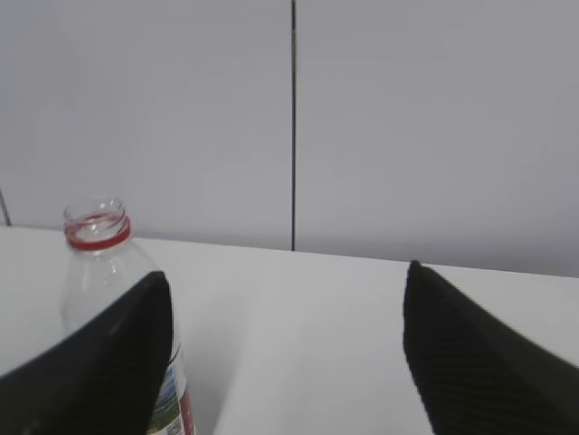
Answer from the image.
Is there a bottle in view? Answer yes or no. Yes
